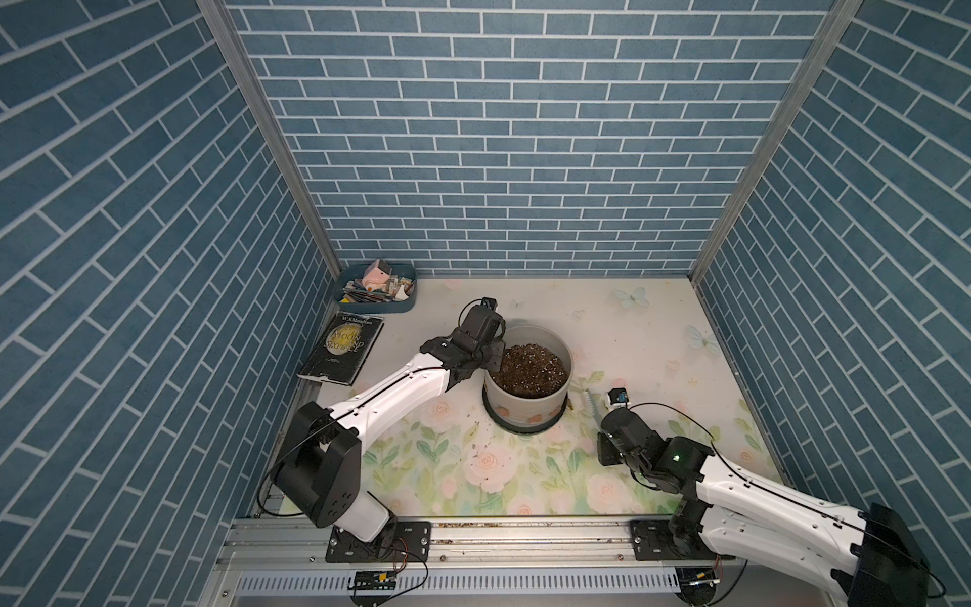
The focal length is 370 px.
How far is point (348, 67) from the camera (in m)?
0.798
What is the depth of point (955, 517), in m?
0.554
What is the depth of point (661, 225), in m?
1.119
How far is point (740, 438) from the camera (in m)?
0.898
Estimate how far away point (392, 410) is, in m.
0.504
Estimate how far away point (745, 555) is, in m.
0.583
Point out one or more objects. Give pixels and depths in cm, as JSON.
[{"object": "black Moon and Sixpence book", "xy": [339, 353], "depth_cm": 101.8}, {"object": "aluminium base rail", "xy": [468, 564], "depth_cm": 73.1}, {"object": "teal plastic storage bin", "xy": [400, 295], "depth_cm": 111.6}, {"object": "green circuit board", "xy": [365, 580], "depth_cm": 73.3}]
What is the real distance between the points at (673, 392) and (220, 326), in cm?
105.2
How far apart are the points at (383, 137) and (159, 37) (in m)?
0.406
